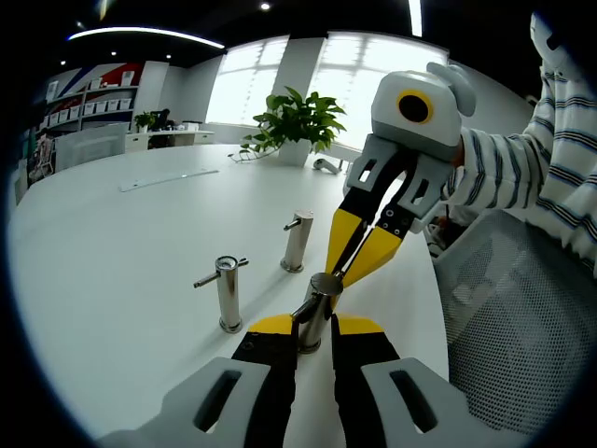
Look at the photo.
1. The point at (363, 78) from the point at (190, 77), distance, in m? Use a full sentence.
distance from the point at (363, 78) to the point at (190, 77) is roughly 4.11 m
2. is the camera less than 1 m away from the point at (185, 138)
Reply YES or NO.
NO
3. Does the camera see the point at (363, 78) from a shorter distance than the point at (277, 60)? Reply YES or NO.
YES
4. Measure how far the point at (318, 66) and the point at (185, 138) are from each other. Give it in m. Use a full sentence.
Measured point to point, the point at (318, 66) and the point at (185, 138) are 2.33 m apart.
5. how far behind the point at (231, 329), depth-wise, is the point at (270, 214), in m? Use a full sentence.
Along the optical axis, the point at (270, 214) is offset behind the point at (231, 329) by 0.21 m.
6. From the camera, how far is the point at (190, 77), in m? Use a full sentence.
The point at (190, 77) appears at a camera distance of 3.05 m.
7. If I'm looking through this camera, how far away is the point at (318, 66), in m? Use a full sentence.
Measured from the camera, the point at (318, 66) is 2.12 m away.
